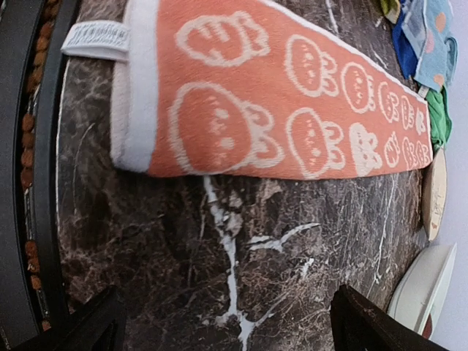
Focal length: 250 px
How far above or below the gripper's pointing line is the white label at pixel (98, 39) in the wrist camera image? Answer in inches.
4.0 up
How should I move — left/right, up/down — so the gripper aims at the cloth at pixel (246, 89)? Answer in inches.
0.4 to the right, 2.9 up
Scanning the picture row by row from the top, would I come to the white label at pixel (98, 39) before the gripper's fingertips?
yes
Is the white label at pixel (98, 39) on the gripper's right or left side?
left
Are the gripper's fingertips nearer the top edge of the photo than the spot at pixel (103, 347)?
yes
